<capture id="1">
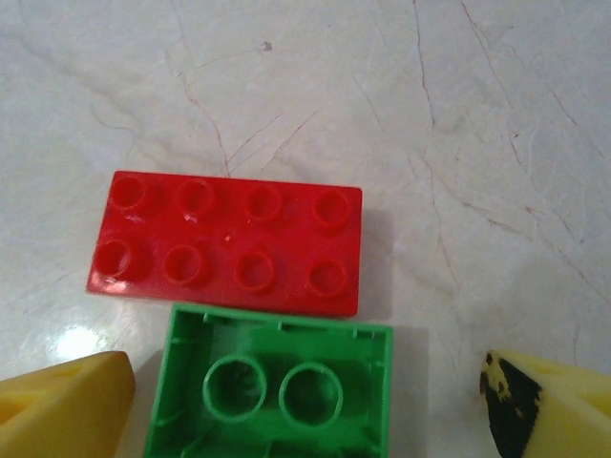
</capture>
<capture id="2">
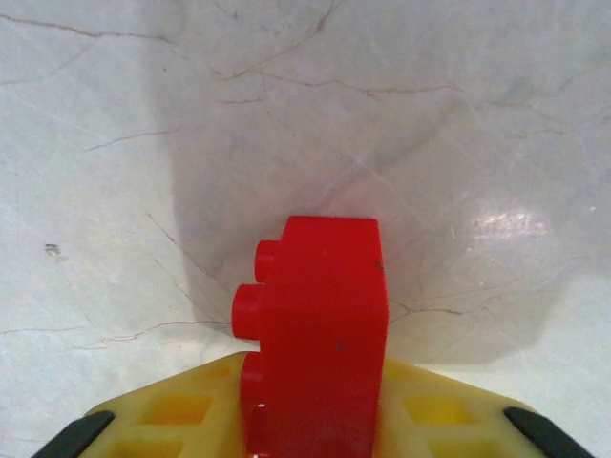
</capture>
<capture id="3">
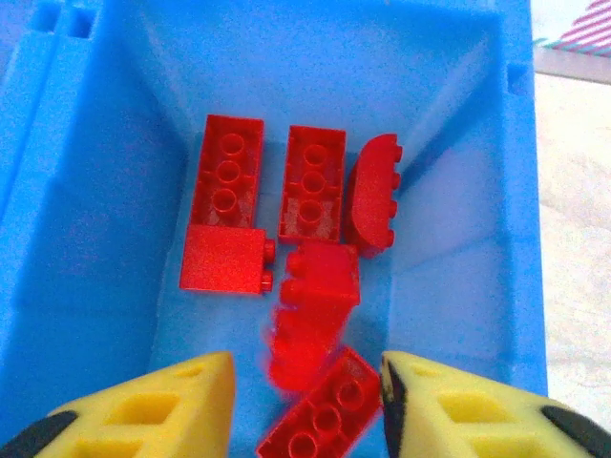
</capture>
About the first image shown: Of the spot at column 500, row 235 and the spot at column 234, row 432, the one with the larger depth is the spot at column 500, row 235.
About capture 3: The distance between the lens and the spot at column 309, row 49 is one hundred fifty millimetres.
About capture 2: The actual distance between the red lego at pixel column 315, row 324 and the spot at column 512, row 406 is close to thirty-eight millimetres.
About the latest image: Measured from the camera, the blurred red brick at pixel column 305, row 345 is one hundred fifty-one millimetres away.
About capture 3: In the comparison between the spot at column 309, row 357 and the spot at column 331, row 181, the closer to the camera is the spot at column 309, row 357.
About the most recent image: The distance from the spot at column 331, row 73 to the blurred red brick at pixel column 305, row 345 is one hundred sixteen millimetres.
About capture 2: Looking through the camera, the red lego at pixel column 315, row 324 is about fifty-six millimetres away.
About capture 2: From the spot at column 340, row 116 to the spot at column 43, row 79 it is sixty-one millimetres.
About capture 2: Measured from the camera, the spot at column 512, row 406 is sixty-three millimetres away.
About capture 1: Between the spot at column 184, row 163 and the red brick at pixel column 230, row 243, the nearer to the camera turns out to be the red brick at pixel column 230, row 243.
